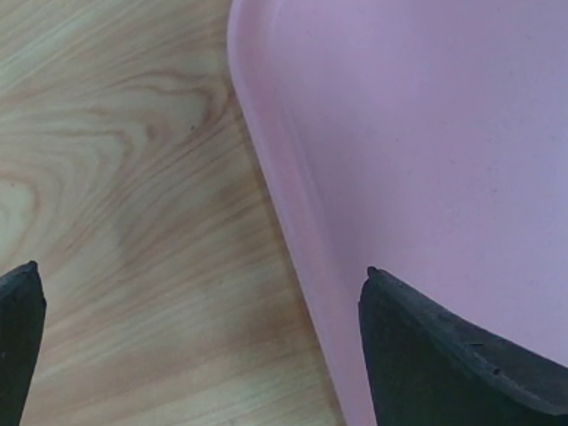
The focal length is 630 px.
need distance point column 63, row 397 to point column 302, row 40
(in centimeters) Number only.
13.5
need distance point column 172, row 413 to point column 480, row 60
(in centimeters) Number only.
13.4
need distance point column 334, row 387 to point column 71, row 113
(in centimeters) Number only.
11.2
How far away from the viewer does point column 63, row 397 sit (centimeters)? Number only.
20.0
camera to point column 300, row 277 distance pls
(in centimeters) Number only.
17.2
